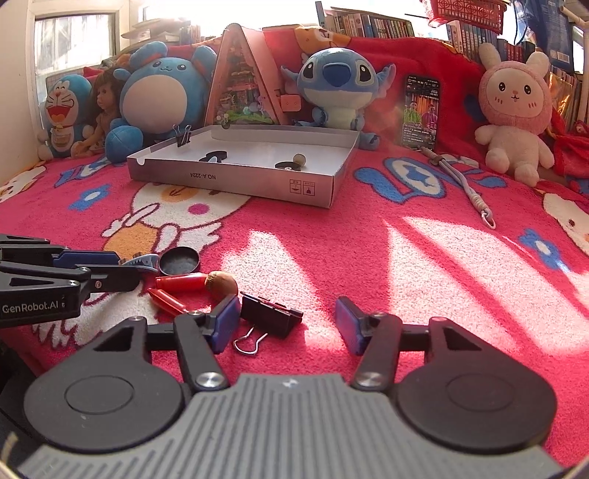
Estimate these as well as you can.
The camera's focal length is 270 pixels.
I want to know how far the black binder clip seen at column 271, row 317 is from the camera.
A: 9.5cm
B: 14.6cm
B: 14.6cm
How far does the camera sit from the point at column 73, row 107?
A: 24.0cm
B: 11.9cm
C: 48.5cm
C: 48.5cm
From this vantage point, how far off is the point at column 256, row 43?
A: 21.6cm
B: 42.7cm
B: 42.7cm
For my depth test, please say which of the point at column 210, row 39 and the point at column 143, row 419 is the farther object.
A: the point at column 143, row 419
B: the point at column 210, row 39
B: the point at column 210, row 39
From where the camera stands, is the point at column 261, row 263 or the point at column 445, row 86 closer?
A: the point at column 445, row 86
B: the point at column 261, row 263
B: the point at column 261, row 263
camera to the point at column 262, row 95 distance pls
A: 45.5cm
B: 76.3cm
C: 27.1cm
D: 127.8cm
A: 45.5cm
